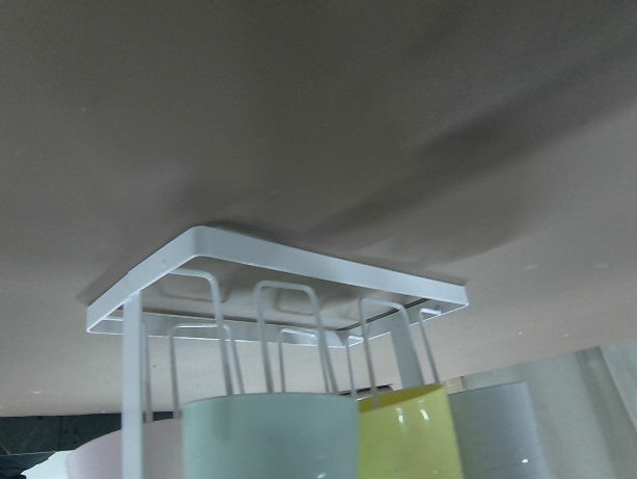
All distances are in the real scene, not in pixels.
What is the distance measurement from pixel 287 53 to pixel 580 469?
1.463m

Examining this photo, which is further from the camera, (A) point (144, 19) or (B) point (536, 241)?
(B) point (536, 241)

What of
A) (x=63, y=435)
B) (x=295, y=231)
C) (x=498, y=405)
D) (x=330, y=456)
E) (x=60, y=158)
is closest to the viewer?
(x=60, y=158)

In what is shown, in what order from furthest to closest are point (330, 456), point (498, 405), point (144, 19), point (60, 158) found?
1. point (498, 405)
2. point (330, 456)
3. point (60, 158)
4. point (144, 19)

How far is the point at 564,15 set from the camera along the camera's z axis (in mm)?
131

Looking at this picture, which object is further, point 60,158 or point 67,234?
point 67,234

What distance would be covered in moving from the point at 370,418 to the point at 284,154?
13.0cm

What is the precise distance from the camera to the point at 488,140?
184mm

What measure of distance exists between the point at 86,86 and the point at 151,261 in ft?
0.380

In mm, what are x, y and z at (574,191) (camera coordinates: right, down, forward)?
(124, -23, 234)

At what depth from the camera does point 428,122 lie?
168mm

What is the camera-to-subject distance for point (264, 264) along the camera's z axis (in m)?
0.230

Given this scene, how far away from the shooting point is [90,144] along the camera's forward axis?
155mm

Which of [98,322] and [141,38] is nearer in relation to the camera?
[141,38]

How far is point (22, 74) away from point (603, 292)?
0.463 metres

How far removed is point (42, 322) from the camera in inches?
12.10

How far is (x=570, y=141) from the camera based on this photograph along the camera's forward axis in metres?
0.192

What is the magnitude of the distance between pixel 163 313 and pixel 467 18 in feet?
0.866

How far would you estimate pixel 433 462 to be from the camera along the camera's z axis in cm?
22.5

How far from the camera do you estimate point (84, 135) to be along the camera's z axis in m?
0.150

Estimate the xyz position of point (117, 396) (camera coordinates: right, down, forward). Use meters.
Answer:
(-0.249, 0.194, 0.596)

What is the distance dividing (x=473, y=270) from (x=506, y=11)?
0.223 metres

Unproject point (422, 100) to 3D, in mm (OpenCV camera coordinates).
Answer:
(34, -45, 157)
